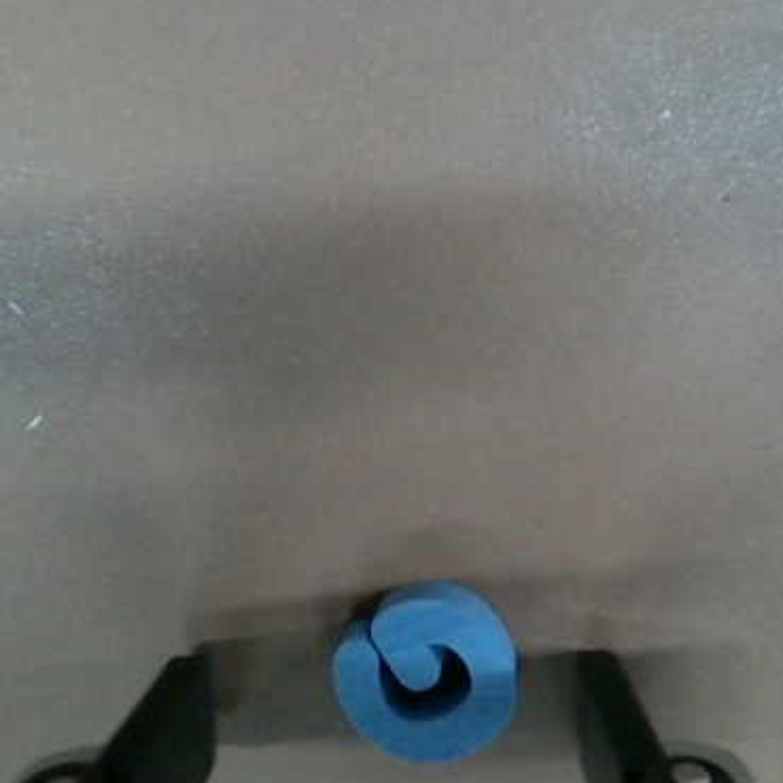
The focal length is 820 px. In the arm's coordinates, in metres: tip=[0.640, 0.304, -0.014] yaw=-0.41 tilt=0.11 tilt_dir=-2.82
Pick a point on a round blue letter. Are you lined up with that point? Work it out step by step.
Round blue letter: at (423, 669)
Going straight down, the gripper lands at: (392, 684)
Offset right in the picture ≈ 0.008 m
Offset up in the picture ≈ 0.013 m
Picture right, in the arm's axes = (cos(yaw), sin(yaw)) = (cos(-0.41), sin(-0.41)) = (0.917, -0.399)
Picture up, in the arm's axes = (-sin(yaw), cos(yaw)) = (0.399, 0.917)
Move = offset right × picture right + offset up × picture up = 0.008 × (0.917, -0.399) + 0.013 × (0.399, 0.917) = (0.013, 0.009) m
Goal = tip + move = (0.640, 0.304) + (0.013, 0.009) = (0.653, 0.313) m
Length of the move = √(0.013² + 0.009²) = 0.016 m
Lined up (within 0.02 m)? 0.016 < 0.02, so yes
